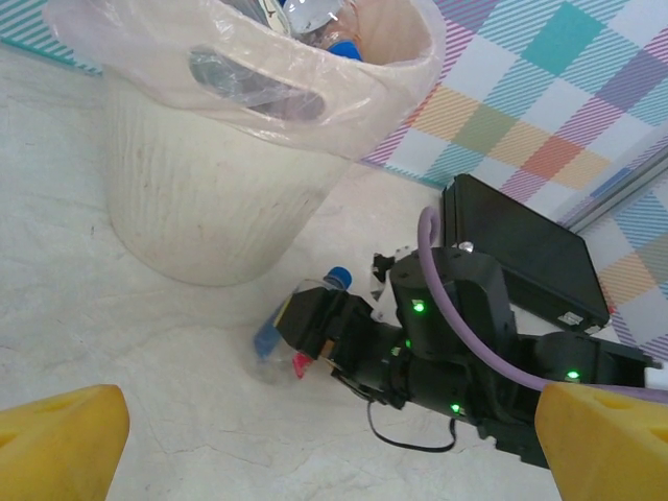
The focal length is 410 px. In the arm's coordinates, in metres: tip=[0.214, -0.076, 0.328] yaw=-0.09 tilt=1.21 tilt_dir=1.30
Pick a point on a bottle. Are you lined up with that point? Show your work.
Bottle: at (279, 364)
Spot straight below the gripper: below the image
Gap right in the image ~ 0.090 m
Gap up in the image ~ 0.162 m
Image right, in the arm's axes = (cos(yaw), sin(yaw)) = (cos(-0.09), sin(-0.09)) = (0.996, -0.090)
Image up, in the arm's axes = (-sin(yaw), cos(yaw)) = (0.090, 0.996)
Move = gap right * image right + gap up * image up = 0.090 * (0.996, -0.090) + 0.162 * (0.090, 0.996) = (0.104, 0.153) m
Goal = tip + move = (0.214, -0.076) + (0.104, 0.153) = (0.318, 0.077) m
Distance to move = sqrt(0.104**2 + 0.153**2) = 0.185 m
Lined up (within 0.02 m)? 0.185 >= 0.02, so no
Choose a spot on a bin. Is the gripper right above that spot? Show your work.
Bin: at (216, 182)
Spot straight below the gripper: below the image
Gap right in the image ~ -0.029 m
Gap up in the image ~ 0.212 m
Image right, in the arm's axes = (cos(yaw), sin(yaw)) = (cos(-0.09), sin(-0.09)) = (0.996, -0.090)
Image up, in the arm's axes = (-sin(yaw), cos(yaw)) = (0.090, 0.996)
Move = gap right * image right + gap up * image up = -0.029 * (0.996, -0.090) + 0.212 * (0.090, 0.996) = (-0.010, 0.214) m
Goal = tip + move = (0.214, -0.076) + (-0.010, 0.214) = (0.204, 0.138) m
Distance to move = sqrt((-0.010)**2 + 0.214**2) = 0.214 m
Lined up (within 0.02 m)? 0.214 >= 0.02, so no
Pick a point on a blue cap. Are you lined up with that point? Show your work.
Blue cap: at (347, 46)
Spot straight below the gripper: below the image
Gap right in the image ~ 0.034 m
Gap up in the image ~ 0.304 m
Image right, in the arm's axes = (cos(yaw), sin(yaw)) = (cos(-0.09), sin(-0.09)) = (0.996, -0.090)
Image up, in the arm's axes = (-sin(yaw), cos(yaw)) = (0.090, 0.996)
Move = gap right * image right + gap up * image up = 0.034 * (0.996, -0.090) + 0.304 * (0.090, 0.996) = (0.061, 0.300) m
Goal = tip + move = (0.214, -0.076) + (0.061, 0.300) = (0.275, 0.224) m
Distance to move = sqrt(0.061**2 + 0.300**2) = 0.306 m
Lined up (within 0.02 m)? 0.306 >= 0.02, so no
